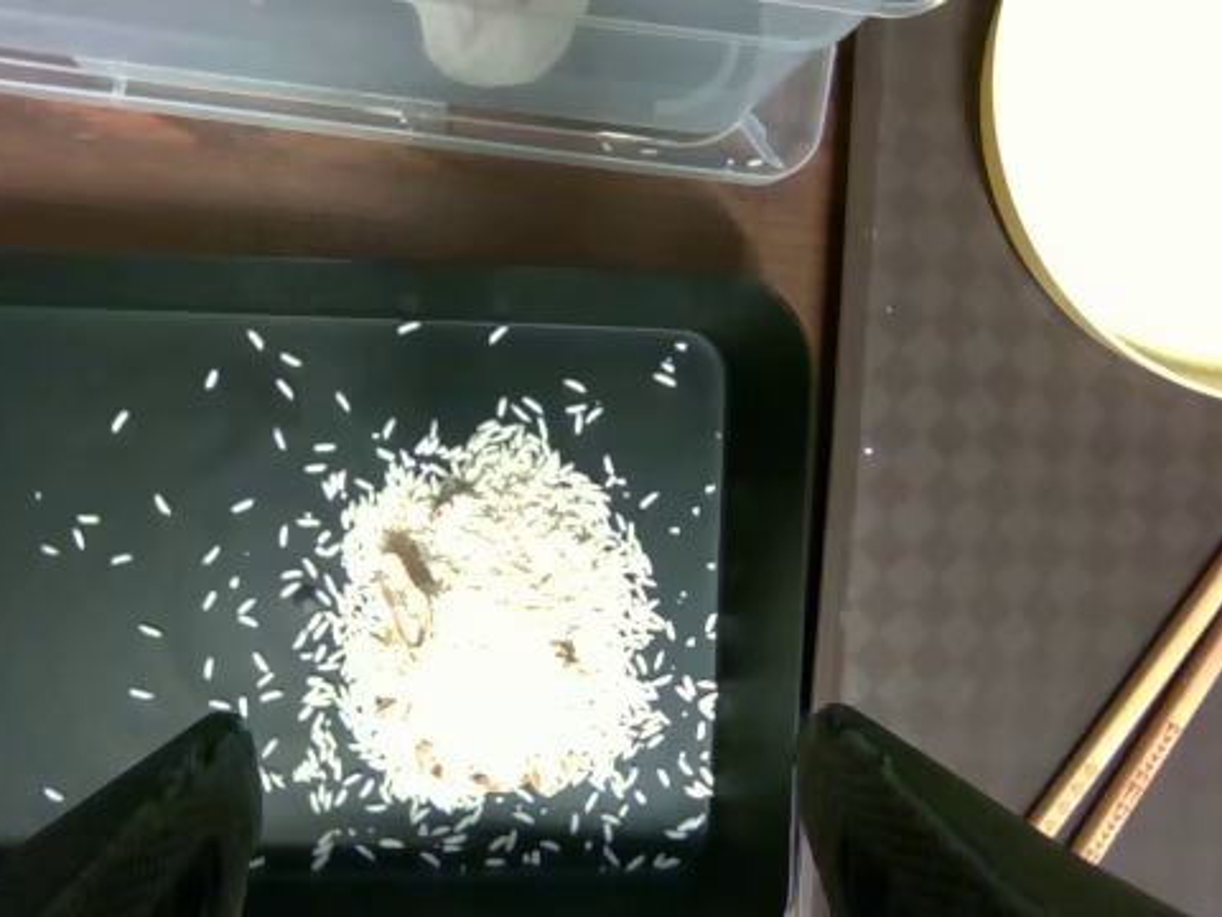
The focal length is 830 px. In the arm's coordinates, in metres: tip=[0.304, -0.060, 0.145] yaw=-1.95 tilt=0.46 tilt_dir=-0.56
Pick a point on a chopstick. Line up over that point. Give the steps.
Chopstick: at (1088, 765)
Going straight down, the gripper lands at: (471, 572)
Error right in the picture ~ 0.196 m
Error up in the picture ~ -0.061 m
Picture right, in the arm's axes = (cos(yaw), sin(yaw)) = (cos(-1.95), sin(-1.95)) = (-0.370, -0.929)
Picture up, in the arm's axes = (-sin(yaw), cos(yaw)) = (0.929, -0.370)
Move = error right * picture right + error up * picture up = 0.196 * (-0.370, -0.929) + (-0.061) * (0.929, -0.370) = (-0.129, -0.160) m
New position = tip + move = (0.304, -0.060) + (-0.129, -0.160) = (0.175, -0.220) m
Length of the move = sqrt((-0.129)**2 + (-0.160)**2) = 0.206 m
Lined up before the move (within 0.02 m)? 0.206 >= 0.02, so no
